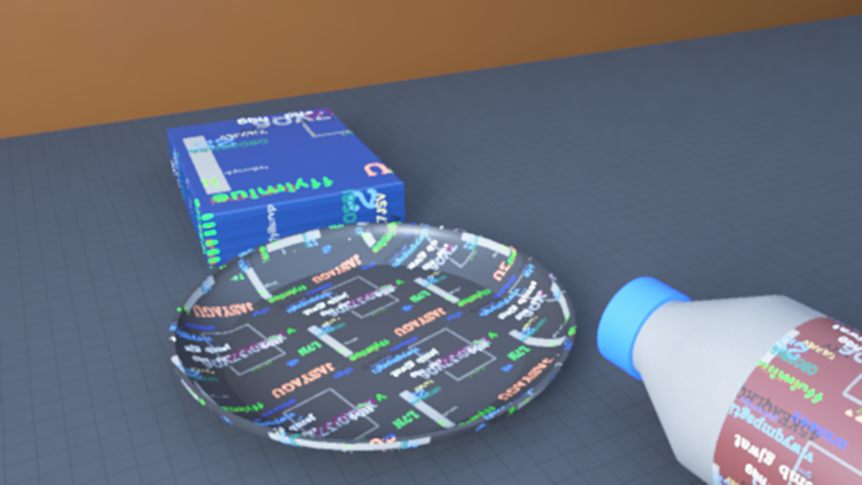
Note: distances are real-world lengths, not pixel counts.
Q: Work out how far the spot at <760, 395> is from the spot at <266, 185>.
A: Around 24.0 cm
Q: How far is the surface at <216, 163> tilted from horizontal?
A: Around 0 degrees
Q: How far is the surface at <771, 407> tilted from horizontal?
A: Around 52 degrees
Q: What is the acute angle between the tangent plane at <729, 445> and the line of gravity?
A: Around 9 degrees
